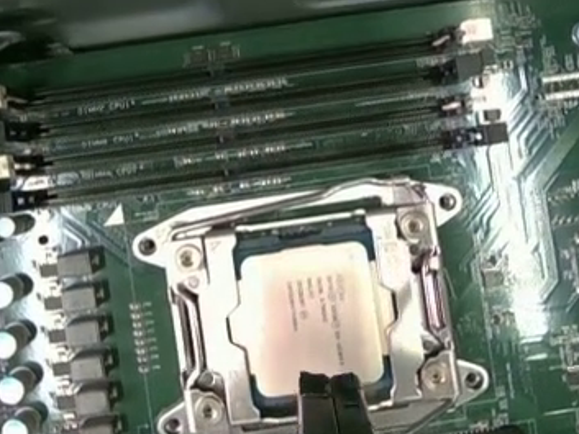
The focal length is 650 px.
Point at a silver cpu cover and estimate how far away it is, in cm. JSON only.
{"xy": [322, 282], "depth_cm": 19.4}
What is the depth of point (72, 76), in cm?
20.3
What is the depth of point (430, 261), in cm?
19.7
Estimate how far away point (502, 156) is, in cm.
20.5
